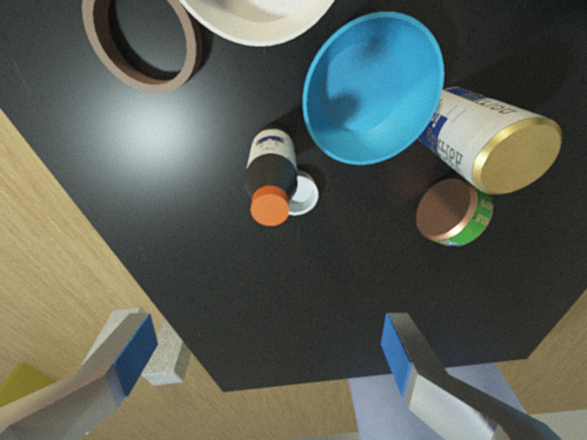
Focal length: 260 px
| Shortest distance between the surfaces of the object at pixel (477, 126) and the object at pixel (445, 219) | 4 cm |
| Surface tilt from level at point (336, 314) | 0 deg |
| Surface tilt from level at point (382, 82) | 0 deg |
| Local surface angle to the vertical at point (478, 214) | 60 deg |
